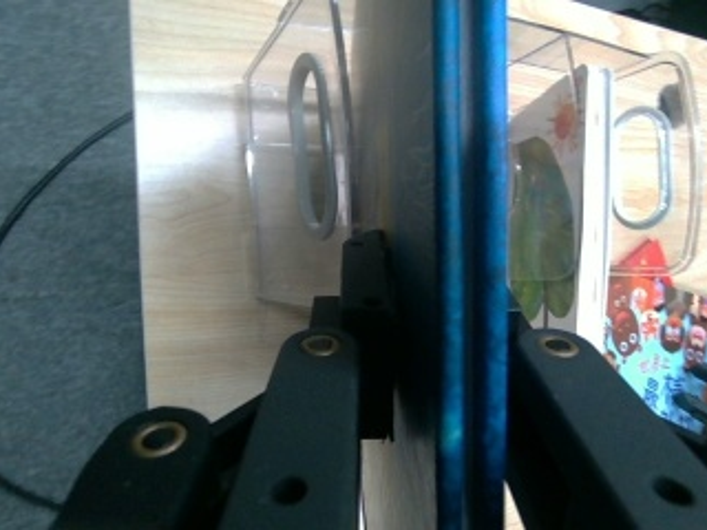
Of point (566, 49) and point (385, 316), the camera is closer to point (385, 316).
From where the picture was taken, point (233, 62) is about 31 centimeters away.
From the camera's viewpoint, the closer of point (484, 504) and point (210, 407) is point (484, 504).
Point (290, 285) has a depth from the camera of 33 centimeters.
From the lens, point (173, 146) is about 30 centimeters away.
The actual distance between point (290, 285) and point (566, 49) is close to 23 centimeters.
